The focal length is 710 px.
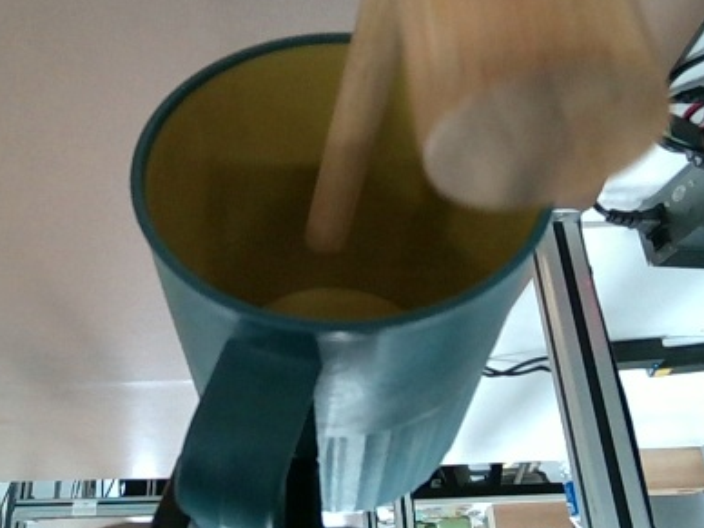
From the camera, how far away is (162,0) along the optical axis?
0.411 m

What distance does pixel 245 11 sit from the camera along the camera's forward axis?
1.393ft

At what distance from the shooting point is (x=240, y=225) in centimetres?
19.2

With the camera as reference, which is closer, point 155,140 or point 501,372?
point 155,140

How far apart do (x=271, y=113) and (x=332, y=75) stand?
0.018 m

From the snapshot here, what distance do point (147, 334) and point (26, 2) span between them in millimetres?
542

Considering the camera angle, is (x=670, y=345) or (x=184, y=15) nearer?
(x=184, y=15)

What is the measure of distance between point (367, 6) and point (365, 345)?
0.067 m

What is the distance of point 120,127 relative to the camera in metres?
0.513

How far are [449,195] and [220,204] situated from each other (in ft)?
0.292

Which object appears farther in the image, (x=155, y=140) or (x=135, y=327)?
(x=135, y=327)

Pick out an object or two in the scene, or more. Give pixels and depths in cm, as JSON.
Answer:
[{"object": "thin peg", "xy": [349, 122], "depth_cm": 16.1}]

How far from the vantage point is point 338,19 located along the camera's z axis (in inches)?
17.29

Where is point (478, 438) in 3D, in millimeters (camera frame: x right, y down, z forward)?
(267, 372, 1536)

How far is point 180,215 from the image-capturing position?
165 mm

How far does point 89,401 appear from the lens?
1.125m

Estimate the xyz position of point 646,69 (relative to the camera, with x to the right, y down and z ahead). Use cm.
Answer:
(3.7, -2.4, 9.1)

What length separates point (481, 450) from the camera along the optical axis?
5.438 ft
